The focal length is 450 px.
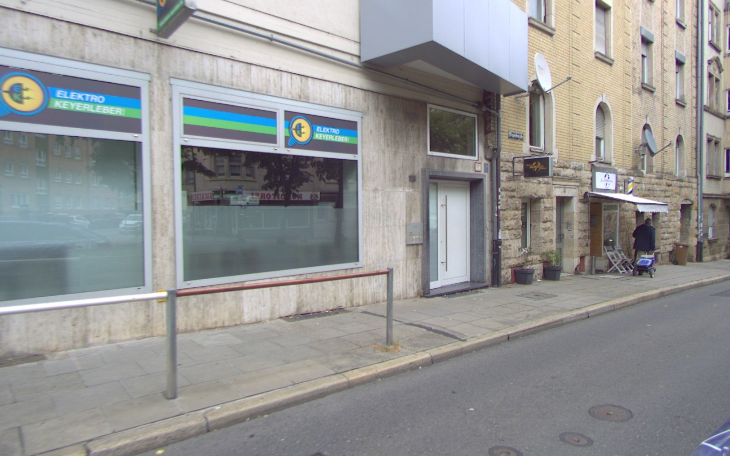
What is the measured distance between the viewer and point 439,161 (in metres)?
9.21

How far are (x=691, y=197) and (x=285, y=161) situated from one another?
64.0ft

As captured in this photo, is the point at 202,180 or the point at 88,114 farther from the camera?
the point at 202,180

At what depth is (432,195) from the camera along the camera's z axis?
9.53m

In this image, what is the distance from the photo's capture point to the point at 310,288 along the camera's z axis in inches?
281

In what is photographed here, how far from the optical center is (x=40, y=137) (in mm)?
5170

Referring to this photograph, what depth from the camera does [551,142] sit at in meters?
12.6

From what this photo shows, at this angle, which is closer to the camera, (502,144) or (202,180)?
(502,144)

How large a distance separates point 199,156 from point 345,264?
233 inches

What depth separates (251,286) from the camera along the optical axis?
644cm

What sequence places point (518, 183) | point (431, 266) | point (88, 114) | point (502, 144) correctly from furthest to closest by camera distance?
point (518, 183), point (502, 144), point (431, 266), point (88, 114)

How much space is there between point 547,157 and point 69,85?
930cm

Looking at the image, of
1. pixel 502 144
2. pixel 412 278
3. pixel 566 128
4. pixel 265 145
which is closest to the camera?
pixel 265 145

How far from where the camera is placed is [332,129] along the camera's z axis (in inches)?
292

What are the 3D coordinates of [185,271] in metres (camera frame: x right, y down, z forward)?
(-2.36, 0.56, 5.85)

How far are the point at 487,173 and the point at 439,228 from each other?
6.19ft

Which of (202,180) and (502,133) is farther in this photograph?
(202,180)

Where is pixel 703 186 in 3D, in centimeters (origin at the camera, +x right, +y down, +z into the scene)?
(1599, -188, 2136)

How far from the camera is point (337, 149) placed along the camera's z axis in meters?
7.46

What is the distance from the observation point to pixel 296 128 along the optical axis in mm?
6946

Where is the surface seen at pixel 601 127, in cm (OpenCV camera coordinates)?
(781, -319, 1488)

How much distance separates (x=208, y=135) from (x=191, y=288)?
1.99m

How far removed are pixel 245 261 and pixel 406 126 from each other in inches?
160
